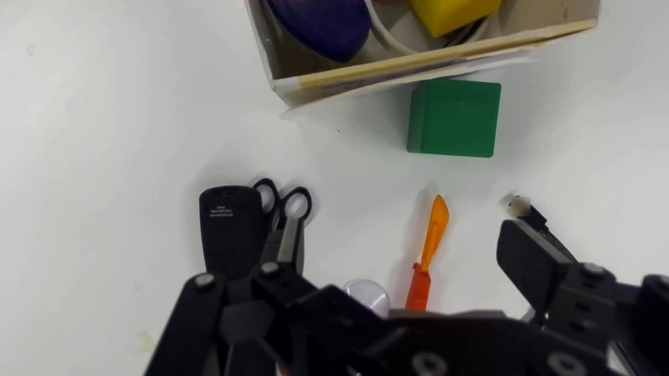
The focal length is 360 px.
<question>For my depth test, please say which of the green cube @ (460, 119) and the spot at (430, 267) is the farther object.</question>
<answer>Probably the spot at (430, 267).</answer>
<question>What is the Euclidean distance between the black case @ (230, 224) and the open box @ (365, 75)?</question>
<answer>They're about 146 mm apart.</answer>
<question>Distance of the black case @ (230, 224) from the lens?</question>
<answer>Estimated at 265 mm.</answer>
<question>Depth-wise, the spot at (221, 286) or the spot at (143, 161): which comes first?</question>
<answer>Going with the spot at (221, 286).</answer>
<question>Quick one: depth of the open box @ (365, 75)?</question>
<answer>About 196 mm from the camera.</answer>
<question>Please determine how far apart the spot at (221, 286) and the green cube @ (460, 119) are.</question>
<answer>That's roughly 193 mm.</answer>
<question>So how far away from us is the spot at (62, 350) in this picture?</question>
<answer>The camera is 309 mm from the spot at (62, 350).</answer>
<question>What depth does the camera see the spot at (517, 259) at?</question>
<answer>It's about 143 mm away.</answer>
